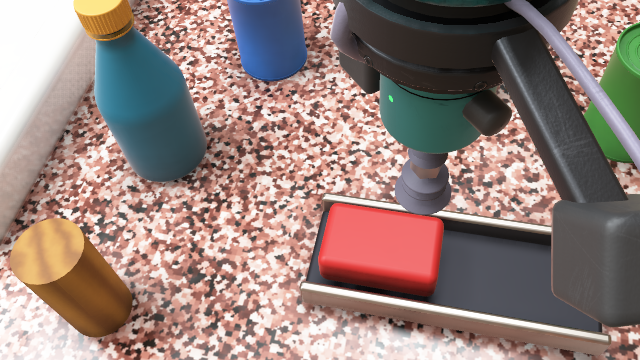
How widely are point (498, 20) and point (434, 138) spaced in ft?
0.20

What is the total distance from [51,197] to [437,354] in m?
0.32

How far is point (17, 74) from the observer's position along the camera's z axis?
49.8 cm

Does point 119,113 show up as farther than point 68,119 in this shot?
No

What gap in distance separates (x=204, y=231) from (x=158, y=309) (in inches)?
2.66

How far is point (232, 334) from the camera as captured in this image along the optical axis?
42.1cm

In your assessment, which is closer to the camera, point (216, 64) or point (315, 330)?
point (315, 330)

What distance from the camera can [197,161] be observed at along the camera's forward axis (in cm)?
49.4

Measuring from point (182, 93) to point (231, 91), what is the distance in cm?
10.6

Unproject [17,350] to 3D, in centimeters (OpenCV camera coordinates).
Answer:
(-21.0, 11.8, 42.5)

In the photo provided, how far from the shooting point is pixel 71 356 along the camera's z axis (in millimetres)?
420

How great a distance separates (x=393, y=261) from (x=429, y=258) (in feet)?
0.08

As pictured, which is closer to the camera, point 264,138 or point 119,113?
point 119,113

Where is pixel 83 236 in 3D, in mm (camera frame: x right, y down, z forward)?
(-142, 34, 368)

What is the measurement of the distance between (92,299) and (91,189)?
0.14 meters

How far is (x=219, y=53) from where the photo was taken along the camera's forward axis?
0.57 m

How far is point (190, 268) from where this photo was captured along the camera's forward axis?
0.45 metres

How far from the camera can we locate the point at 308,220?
46.7cm

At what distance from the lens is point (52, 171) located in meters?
0.51

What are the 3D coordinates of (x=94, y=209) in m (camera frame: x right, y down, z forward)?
(-0.179, 0.023, 0.486)

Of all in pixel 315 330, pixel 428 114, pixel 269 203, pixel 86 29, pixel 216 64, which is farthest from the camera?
pixel 216 64

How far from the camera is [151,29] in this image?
1.962ft

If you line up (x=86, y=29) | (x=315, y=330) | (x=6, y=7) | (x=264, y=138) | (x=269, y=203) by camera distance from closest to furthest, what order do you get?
(x=86, y=29), (x=315, y=330), (x=269, y=203), (x=264, y=138), (x=6, y=7)
